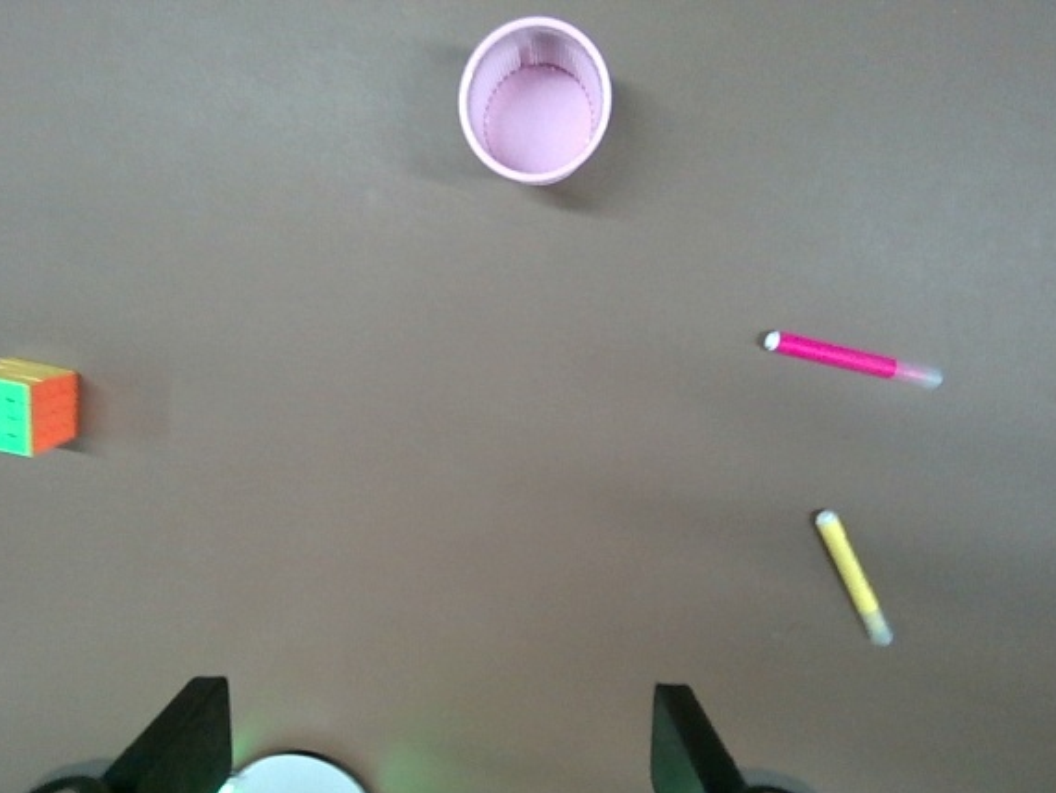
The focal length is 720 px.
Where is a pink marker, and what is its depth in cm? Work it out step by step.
Location: (788, 343)
Edges: (766, 339), (942, 381)
Size in the image = sqrt((942 - 766)^2 + (381 - 339)^2) = 181 px
True size ≈ 14.0 cm
Distance = focal length * true size / size in the image = 720 * 14.0 / 181 = 55.7 cm
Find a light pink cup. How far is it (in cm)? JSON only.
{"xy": [538, 93], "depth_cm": 50.1}
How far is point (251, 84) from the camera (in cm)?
52.1
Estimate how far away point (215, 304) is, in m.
0.572
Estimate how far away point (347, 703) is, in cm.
67.3
